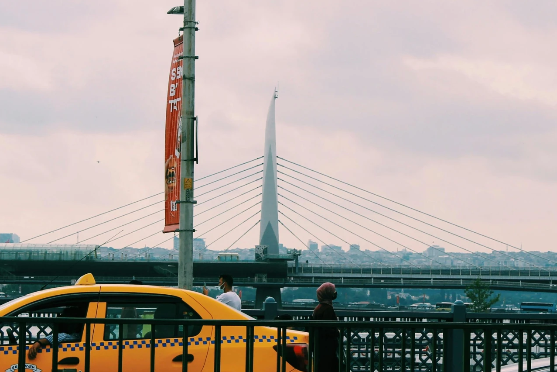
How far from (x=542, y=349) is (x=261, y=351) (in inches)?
104

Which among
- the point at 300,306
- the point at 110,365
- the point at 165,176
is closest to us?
the point at 110,365

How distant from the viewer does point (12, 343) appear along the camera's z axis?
282 inches

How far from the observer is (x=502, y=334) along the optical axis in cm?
651

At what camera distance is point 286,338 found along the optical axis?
7.35 metres

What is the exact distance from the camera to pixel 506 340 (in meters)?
6.78

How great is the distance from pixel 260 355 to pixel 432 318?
21.4 m

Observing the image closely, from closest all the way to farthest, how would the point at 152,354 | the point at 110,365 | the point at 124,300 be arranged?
the point at 152,354
the point at 110,365
the point at 124,300

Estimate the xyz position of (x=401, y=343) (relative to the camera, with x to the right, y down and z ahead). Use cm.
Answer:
(78, 99, 677)

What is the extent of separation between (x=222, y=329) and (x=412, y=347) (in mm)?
2186

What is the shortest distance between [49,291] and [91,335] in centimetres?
137

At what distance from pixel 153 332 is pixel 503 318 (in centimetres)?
1393

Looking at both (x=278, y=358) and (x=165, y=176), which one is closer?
(x=278, y=358)

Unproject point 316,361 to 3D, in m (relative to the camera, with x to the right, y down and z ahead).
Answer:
(0.23, 1.07, 6.52)

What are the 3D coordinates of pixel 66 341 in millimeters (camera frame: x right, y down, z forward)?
(-1610, 1175, 8104)

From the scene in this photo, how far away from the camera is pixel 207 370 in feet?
29.1

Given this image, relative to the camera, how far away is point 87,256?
73.3m

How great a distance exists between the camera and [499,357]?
642 cm

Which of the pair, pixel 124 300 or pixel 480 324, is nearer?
pixel 480 324

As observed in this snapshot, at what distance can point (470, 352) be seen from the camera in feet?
21.9

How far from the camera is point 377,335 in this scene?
7152 mm

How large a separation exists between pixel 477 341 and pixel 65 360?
3.21m
